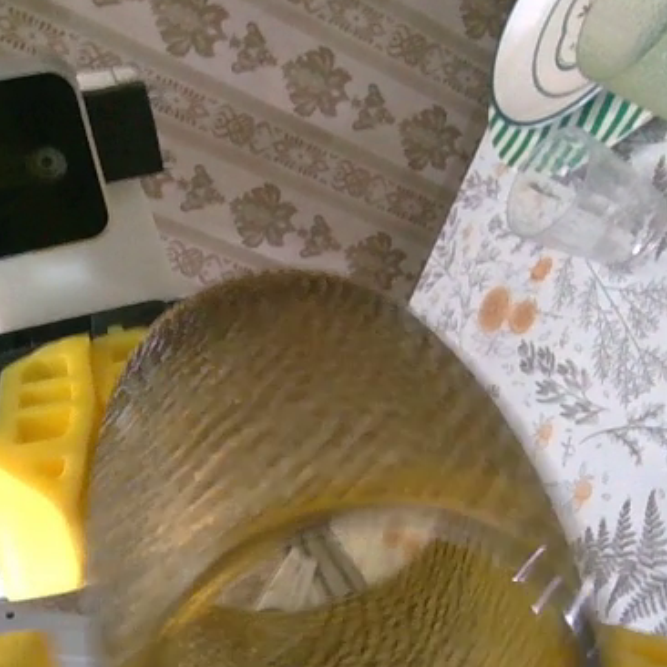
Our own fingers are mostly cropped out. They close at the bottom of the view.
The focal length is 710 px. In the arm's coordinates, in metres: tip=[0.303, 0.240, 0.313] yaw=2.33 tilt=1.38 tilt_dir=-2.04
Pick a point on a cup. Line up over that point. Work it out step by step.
Cup: pixel (314, 500)
Spot straight below the gripper: right of the picture
Offset right in the picture: about 0.033 m (as if seen from straight overhead; perspective puts the point's pixel left of the landing spot)
Offset up in the picture: about 0.001 m
Picture right, in the arm's axes = (cos(yaw), sin(yaw)) = (cos(2.33), sin(2.33)) = (-0.688, 0.725)
Picture up, in the arm's axes = (-sin(yaw), cos(yaw)) = (-0.725, -0.688)
Move = offset right * picture right + offset up * picture up = 0.033 * (-0.688, 0.725) + 0.001 * (-0.725, -0.688) = (-0.023, 0.023) m
Goal = tip + move = (0.303, 0.240) + (-0.023, 0.023) = (0.280, 0.263) m
Length of the move = sqrt((-0.023)^2 + 0.023^2) = 0.033 m
Lined up before moving (within 0.02 m)? 0.033 >= 0.02, so no
